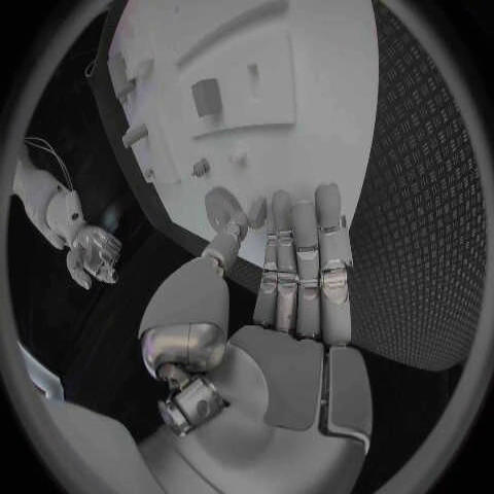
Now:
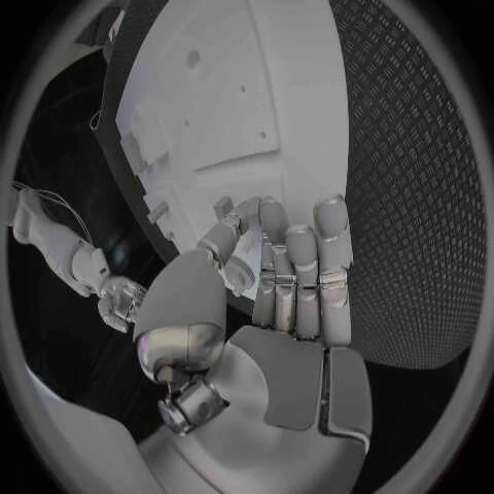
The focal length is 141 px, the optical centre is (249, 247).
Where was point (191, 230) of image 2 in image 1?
[171, 157]
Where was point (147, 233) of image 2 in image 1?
[134, 187]
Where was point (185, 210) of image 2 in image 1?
[166, 130]
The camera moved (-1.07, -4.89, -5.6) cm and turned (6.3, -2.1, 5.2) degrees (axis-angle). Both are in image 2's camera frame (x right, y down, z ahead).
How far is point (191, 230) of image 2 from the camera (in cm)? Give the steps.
Same point in image 1: (171, 157)
Lens distortion: too large to triangulate
Depth by eye ~ 23.6 cm
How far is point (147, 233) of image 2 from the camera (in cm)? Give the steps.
Same point in image 1: (134, 187)
Lens distortion: too large to triangulate
Depth by eye ~ 49.5 cm
